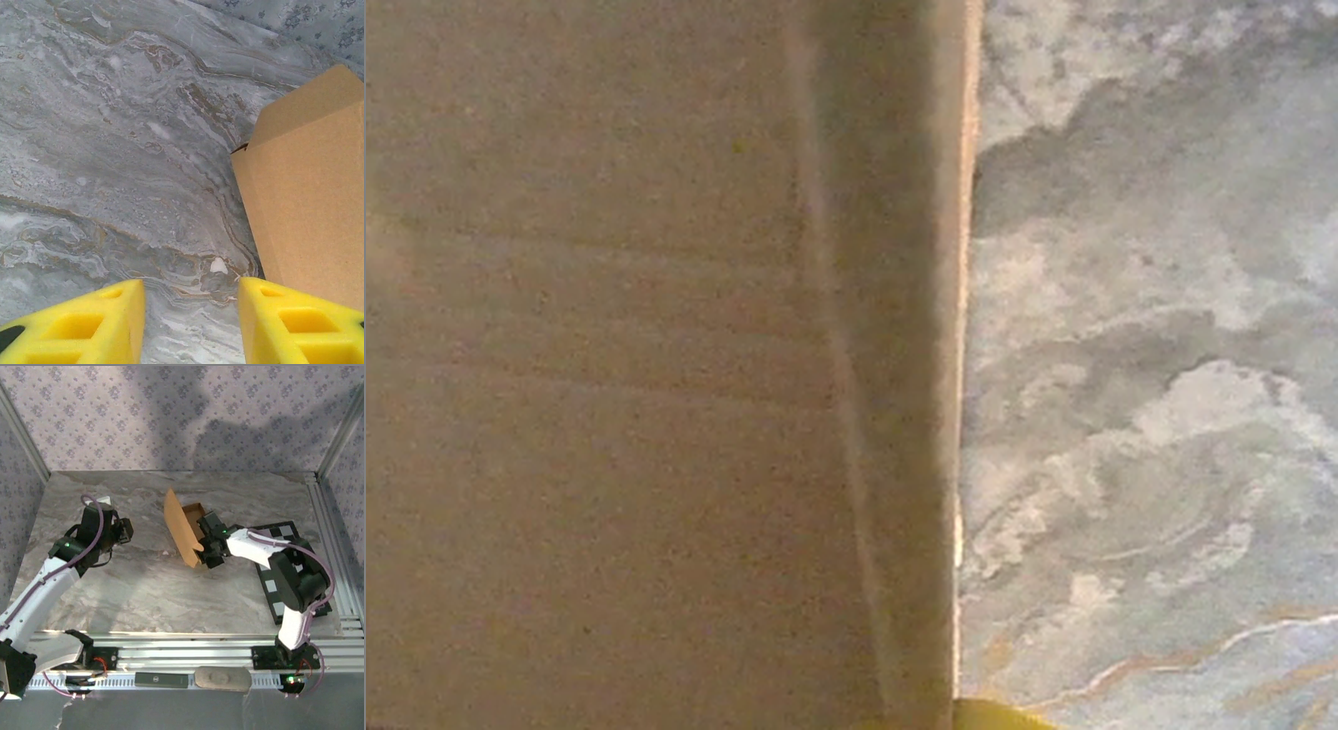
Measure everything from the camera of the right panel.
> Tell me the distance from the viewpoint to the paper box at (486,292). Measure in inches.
4.0 in
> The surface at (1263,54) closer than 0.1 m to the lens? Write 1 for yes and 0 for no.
1
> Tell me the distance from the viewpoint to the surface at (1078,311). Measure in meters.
0.086 m
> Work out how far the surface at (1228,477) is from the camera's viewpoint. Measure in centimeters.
8.9 cm
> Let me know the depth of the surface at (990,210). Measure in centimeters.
8.5 cm
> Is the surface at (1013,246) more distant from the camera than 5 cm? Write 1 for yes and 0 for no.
1
